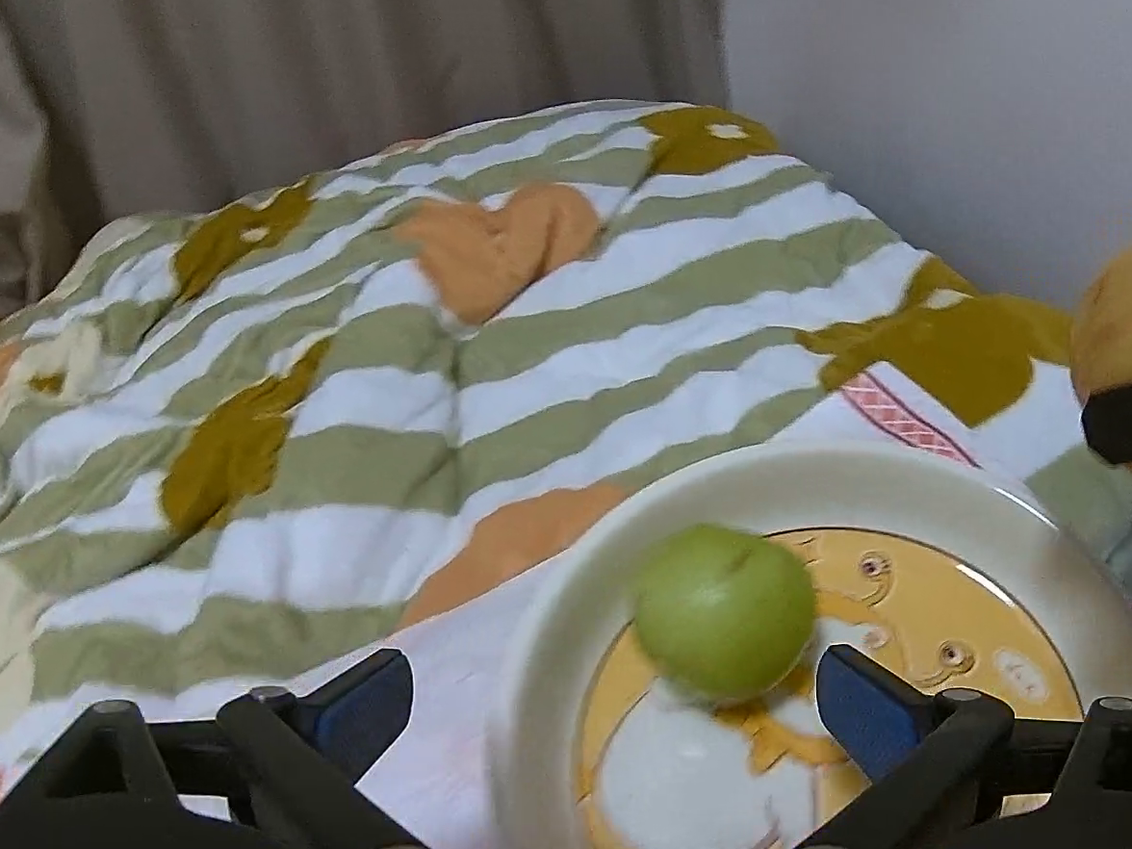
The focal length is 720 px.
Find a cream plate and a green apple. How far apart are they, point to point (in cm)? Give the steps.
Cream plate: at (942, 573), depth ≈ 22.7 cm
Green apple: at (723, 599), depth ≈ 18.6 cm
Difference in the image plane ≈ 8.4 cm
Depth difference = 22.7 − 18.6 = 4.1 cm
Distance = √(difference in the image plane² + depth difference²) = √(8.4² + 4.1²) = 9.3 cm
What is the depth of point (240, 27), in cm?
83.8
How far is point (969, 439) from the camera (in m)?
0.274
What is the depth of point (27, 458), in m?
0.590
